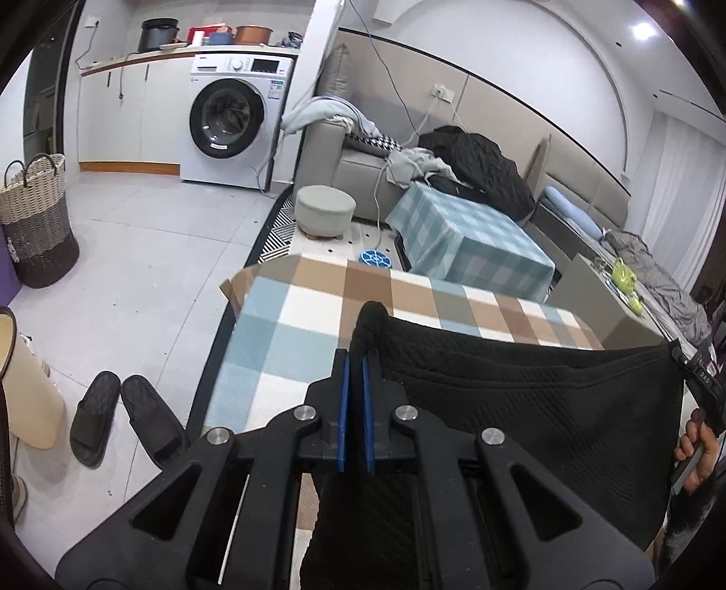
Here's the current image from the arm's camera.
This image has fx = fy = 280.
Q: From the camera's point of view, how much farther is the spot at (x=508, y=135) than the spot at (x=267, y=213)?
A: approximately 0.42 m
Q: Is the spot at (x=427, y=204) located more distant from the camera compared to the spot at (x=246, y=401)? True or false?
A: true
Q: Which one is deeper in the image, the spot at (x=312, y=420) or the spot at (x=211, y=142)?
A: the spot at (x=211, y=142)
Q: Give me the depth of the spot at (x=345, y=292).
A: approximately 0.39 m
